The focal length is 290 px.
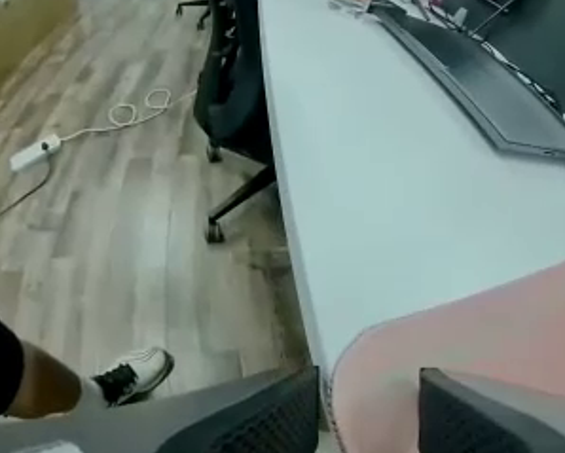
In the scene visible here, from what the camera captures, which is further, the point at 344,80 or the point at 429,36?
the point at 429,36

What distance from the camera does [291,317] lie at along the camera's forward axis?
87.2 centimetres

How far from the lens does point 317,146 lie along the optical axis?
0.191 m

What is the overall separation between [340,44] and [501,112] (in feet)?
0.671

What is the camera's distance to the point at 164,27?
75.90 inches

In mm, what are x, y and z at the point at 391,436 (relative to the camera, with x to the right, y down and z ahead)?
(39, 87, 95)

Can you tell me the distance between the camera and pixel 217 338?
0.826m

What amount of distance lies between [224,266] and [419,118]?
2.683ft

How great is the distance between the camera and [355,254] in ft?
0.480

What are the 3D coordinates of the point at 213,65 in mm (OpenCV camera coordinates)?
(-173, -364, 624)

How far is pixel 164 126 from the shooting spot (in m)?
1.300

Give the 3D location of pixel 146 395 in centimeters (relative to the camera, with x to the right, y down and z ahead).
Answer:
(-39.5, 45.3, 72.9)

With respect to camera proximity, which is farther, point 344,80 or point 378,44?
point 378,44

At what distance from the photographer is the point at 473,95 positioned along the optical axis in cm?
24.1

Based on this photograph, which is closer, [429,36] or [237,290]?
[429,36]

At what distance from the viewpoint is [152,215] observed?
1.033m

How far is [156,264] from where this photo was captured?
93.5cm

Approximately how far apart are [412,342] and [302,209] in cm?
9.1

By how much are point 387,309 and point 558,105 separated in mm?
608

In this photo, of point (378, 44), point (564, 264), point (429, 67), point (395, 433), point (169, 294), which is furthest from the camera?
point (169, 294)

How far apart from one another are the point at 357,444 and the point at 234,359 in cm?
77.8

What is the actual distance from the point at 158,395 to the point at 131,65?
173.7 centimetres

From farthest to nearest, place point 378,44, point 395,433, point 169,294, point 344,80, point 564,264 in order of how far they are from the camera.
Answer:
1. point 169,294
2. point 378,44
3. point 344,80
4. point 564,264
5. point 395,433
